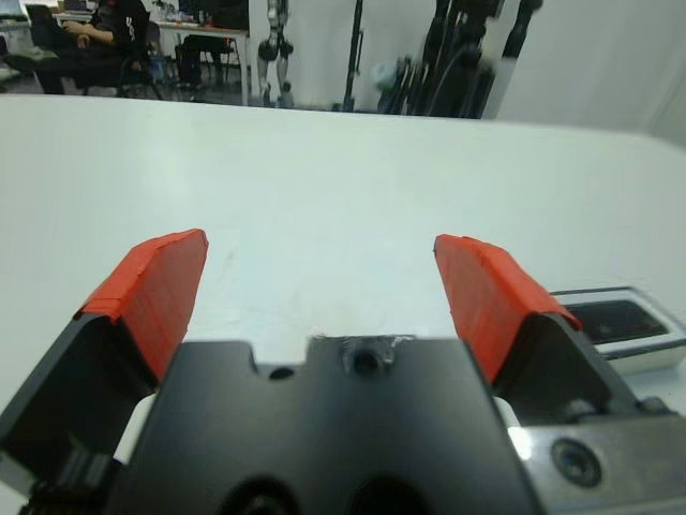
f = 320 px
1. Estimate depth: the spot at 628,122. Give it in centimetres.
213.9 centimetres.
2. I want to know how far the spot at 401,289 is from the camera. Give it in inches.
11.3 inches.
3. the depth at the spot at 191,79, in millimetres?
2771 millimetres.
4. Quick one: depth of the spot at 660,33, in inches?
71.2 inches.
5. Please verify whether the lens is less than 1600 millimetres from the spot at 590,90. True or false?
False.
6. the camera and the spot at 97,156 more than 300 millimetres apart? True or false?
True.
